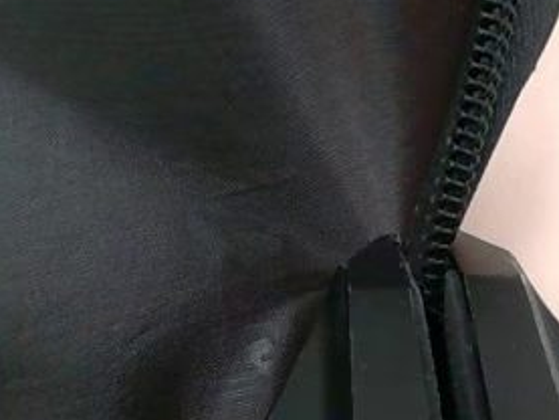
> Find the distance between point [251, 239] and the camera. (Unit: inches)
4.1 inches
> the depth at point [99, 348]? (Unit: inches)
3.9 inches
> Out of point [95, 245] and point [291, 404], which one is the farther away?
point [95, 245]
> what depth is point [331, 204] at
(Unit: inches)
4.1 inches
> Kindly provide the distance between point [291, 404] and point [120, 289]. (Unit: inches)
1.5 inches
